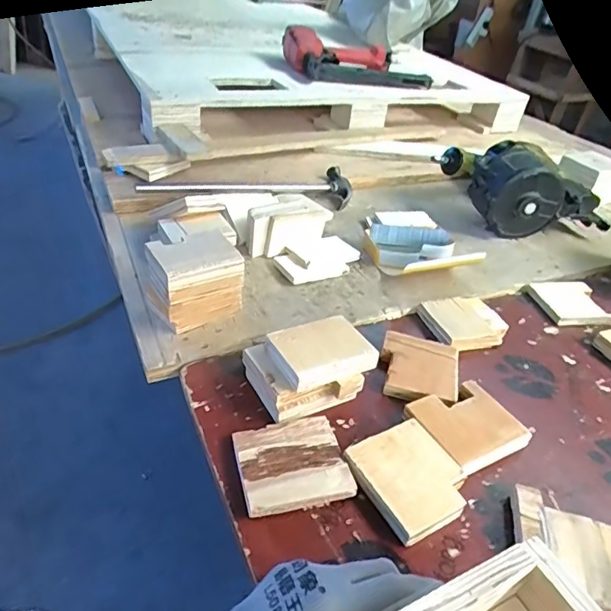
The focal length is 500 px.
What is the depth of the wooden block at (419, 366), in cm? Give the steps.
Edges: (380, 356), (458, 356)
Physical size across the view ~ 8.7 cm
Size in the image = 458 - 380 = 78 px
Depth = focal length * physical size / size in the image = 500 * 8.7 / 78 = 55.8 cm
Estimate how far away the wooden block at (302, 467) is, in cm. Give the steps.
Edges: (242, 490), (349, 467)
Physical size across the view ~ 9.6 cm
Size in the image = sqrt((349 - 242)**2 + (490 - 467)**2) = 109 px
Depth = focal length * physical size / size in the image = 500 * 9.6 / 109 = 44.0 cm
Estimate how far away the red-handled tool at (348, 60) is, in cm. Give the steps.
Edges: (281, 44), (431, 86)
Physical size across the view ~ 35.6 cm
Size in the image = sqrt((431 - 281)**2 + (86 - 44)**2) = 156 px
Depth = focal length * physical size / size in the image = 500 * 35.6 / 156 = 114.1 cm
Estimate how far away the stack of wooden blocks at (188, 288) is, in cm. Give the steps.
Edges: (195, 234), (194, 328)
Physical size across the view ~ 11.1 cm
Size in the image = sqrt((195 - 194)**2 + (328 - 234)**2) = 94 px
Depth = focal length * physical size / size in the image = 500 * 11.1 / 94 = 59.0 cm
